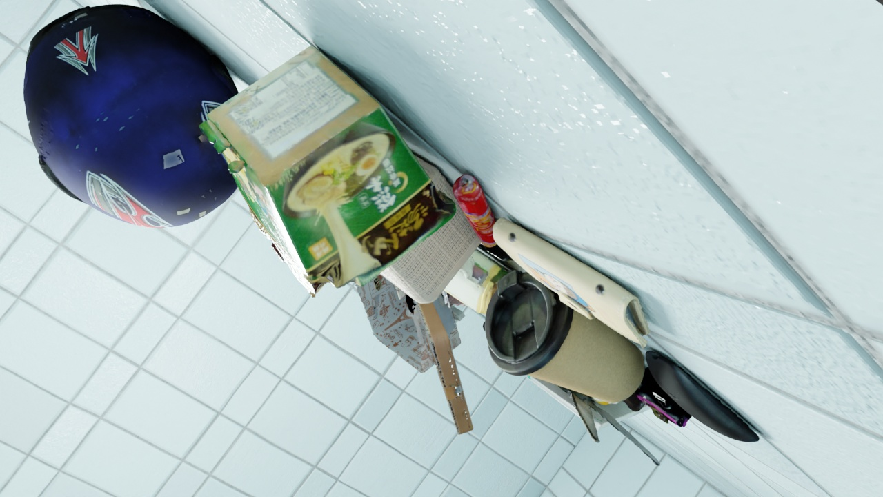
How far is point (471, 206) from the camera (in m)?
0.462
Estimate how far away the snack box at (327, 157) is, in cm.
39.8
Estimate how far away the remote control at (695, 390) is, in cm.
55.5
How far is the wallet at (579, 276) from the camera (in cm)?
45.4
